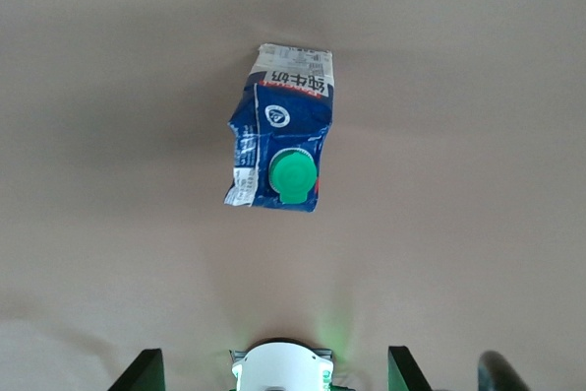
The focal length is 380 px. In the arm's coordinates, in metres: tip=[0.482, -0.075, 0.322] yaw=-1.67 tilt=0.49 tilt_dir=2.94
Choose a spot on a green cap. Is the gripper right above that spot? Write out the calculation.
Green cap: at (293, 173)
Spot straight below the gripper: (293, 201)
Offset right in the image: about 0.000 m
Offset up in the image: about 0.020 m
Image right, in the arm's axes = (cos(yaw), sin(yaw)) = (cos(-1.67), sin(-1.67)) = (-0.099, -0.995)
Image up, in the arm's axes = (-sin(yaw), cos(yaw)) = (0.995, -0.099)
Move = offset right * image right + offset up * image up = 0.000 * (-0.099, -0.995) + 0.020 * (0.995, -0.099) = (0.020, -0.002) m
New position = tip + move = (0.482, -0.075) + (0.020, -0.002) = (0.502, -0.077) m
Length of the move = sqrt(0.020^2 + (-0.002)^2) = 0.02010 m
Lined up (within 0.02 m)? 0.02010 >= 0.02, so no
